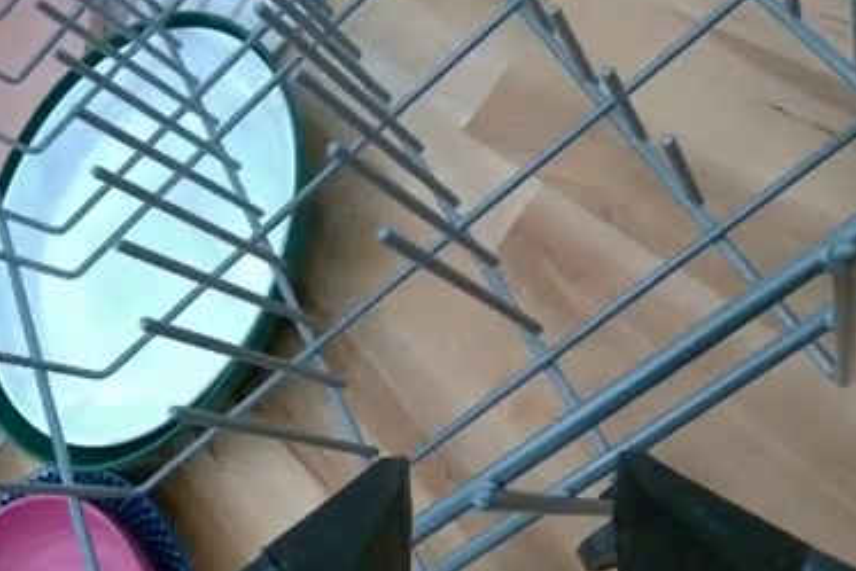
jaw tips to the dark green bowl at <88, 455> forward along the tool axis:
24.1 cm
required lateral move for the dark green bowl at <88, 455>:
left
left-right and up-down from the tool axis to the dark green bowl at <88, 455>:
left 19.5 cm and down 12.5 cm
